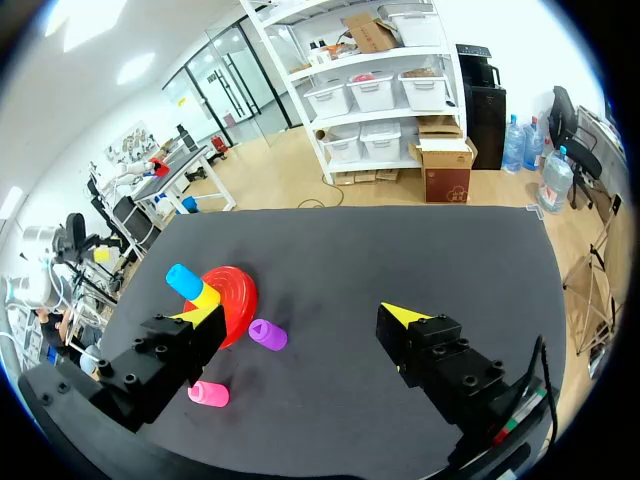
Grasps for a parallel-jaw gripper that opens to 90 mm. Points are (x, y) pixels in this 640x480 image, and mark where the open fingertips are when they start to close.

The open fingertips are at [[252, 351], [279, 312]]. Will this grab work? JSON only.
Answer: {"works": true}

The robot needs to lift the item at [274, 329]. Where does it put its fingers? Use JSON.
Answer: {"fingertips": [[261, 352], [279, 320]]}

